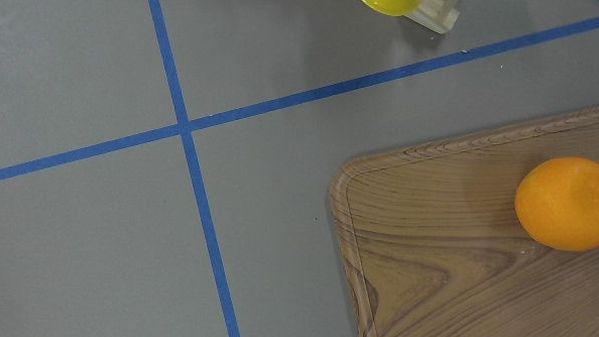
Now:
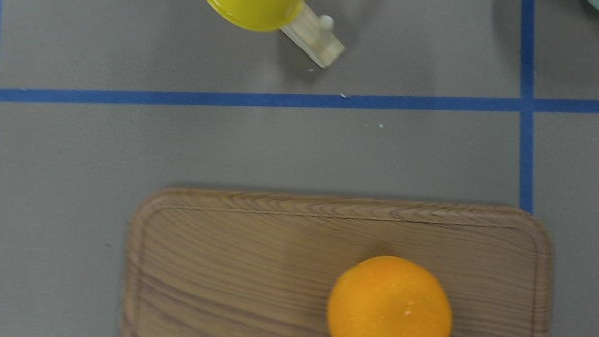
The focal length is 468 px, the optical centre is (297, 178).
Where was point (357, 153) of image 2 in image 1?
[489, 92]
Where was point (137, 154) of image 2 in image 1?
[317, 142]
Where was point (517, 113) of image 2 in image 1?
out of view
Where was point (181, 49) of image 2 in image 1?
[327, 51]
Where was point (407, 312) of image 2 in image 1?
[591, 188]
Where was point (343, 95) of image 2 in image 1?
[464, 51]
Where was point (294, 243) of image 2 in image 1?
[467, 174]
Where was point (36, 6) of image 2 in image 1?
[202, 49]
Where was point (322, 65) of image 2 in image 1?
[442, 31]
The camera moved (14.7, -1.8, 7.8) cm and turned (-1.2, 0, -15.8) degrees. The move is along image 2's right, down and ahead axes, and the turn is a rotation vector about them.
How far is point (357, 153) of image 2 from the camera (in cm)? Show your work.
Same point in image 1: (489, 92)
Lens distortion: small
With the camera's turn undone = (489, 92) rotated by (1.2, 0, 15.8) degrees = (507, 138)
Disparity in x = 507 - 357 = 150 px
Pixels from centre = 507 - 297 = 210 px
Depth = (focal length · move right - pixels from centre · move ahead) / disparity = (468 · 14.7 - 210 · 7.8) / 150 = (6879.6 - 1638) / 150 = 5241.6 / 150 = 34.9 cm
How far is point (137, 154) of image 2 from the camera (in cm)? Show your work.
Same point in image 1: (317, 142)
Lens distortion: small
With the camera's turn undone = (317, 142) rotated by (1.2, 0, 15.8) degrees = (327, 139)
Disparity in x = 327 - 137 = 190 px
Pixels from centre = 327 - 297 = 30 px
Depth = (focal length · move right - pixels from centre · move ahead) / disparity = (468 · 14.7 - 30 · 7.8) / 190 = (6879.6 - 234) / 190 = 6645.6 / 190 = 35.0 cm
